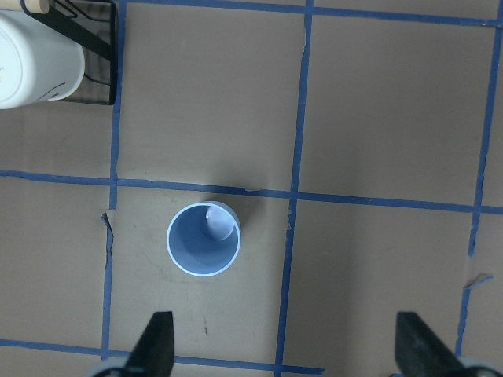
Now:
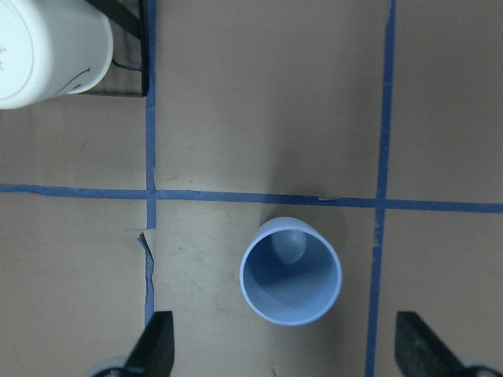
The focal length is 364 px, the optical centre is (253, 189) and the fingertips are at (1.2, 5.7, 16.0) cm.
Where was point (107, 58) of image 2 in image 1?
[79, 75]
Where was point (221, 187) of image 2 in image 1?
[169, 178]
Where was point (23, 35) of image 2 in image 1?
[15, 58]
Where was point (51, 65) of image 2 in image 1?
[34, 79]
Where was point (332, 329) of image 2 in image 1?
[254, 294]
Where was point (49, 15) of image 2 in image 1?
[34, 45]
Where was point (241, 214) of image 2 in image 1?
[184, 200]
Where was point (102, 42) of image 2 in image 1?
[75, 63]
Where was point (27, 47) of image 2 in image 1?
[18, 67]
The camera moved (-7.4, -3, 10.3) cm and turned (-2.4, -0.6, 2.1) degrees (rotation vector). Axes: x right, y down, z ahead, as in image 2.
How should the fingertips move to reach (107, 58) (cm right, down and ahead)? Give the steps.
Same point in image 1: (79, 75)
Lens distortion: small
Corrected for the turn = (79, 75) rotated by (2.4, 0.6, -2.1) degrees = (77, 65)
Disparity in x = 77 - 107 = -30 px
Pixels from centre = 77 - 253 = -176 px
Depth = (focal length * move right - pixels from centre * move ahead) / disparity = (364 * (-7.4) - (-176) * 10.3) / (-30) = (-2693.6 - (-1812.8)) / (-30) = -880.8 / (-30) = 29.4 cm
Right of the camera = (x - centre x) * depth / focal length = (107 - 253) * 29.4 / 364 = -11.8 cm
Down from the camera = (y - centre y) * depth / focal length = (58 - 189) * 29.4 / 364 = -10.6 cm
From the fingertips = (right, down, depth) - fingertips = (-11.8, -10.6, 29.4) - (1.2, 5.7, 16.0) = (-13.0, -16.3, 13.4) cm
Between the fingers? no
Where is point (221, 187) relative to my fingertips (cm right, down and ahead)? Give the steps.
Same point in image 1: (169, 178)
Lens distortion: small
Corrected for the turn = (169, 178) rotated by (2.4, 0.6, -2.1) degrees = (172, 166)
Disparity in x = 172 - 221 = -49 px
Pixels from centre = 172 - 253 = -81 px
Depth = (focal length * move right - pixels from centre * move ahead) / disparity = (364 * (-7.4) - (-81) * 10.3) / (-49) = (-2693.6 - (-834.3)) / (-49) = -1859.3 / (-49) = 37.9 cm
Right of the camera = (x - centre x) * depth / focal length = (221 - 253) * 37.9 / 364 = -3.3 cm
Down from the camera = (y - centre y) * depth / focal length = (187 - 189) * 37.9 / 364 = -0.2 cm
From the fingertips = (right, down, depth) - fingertips = (-3.3, -0.2, 37.9) - (1.2, 5.7, 16.0) = (-4.5, -5.9, 21.9) cm
Between the fingers? no
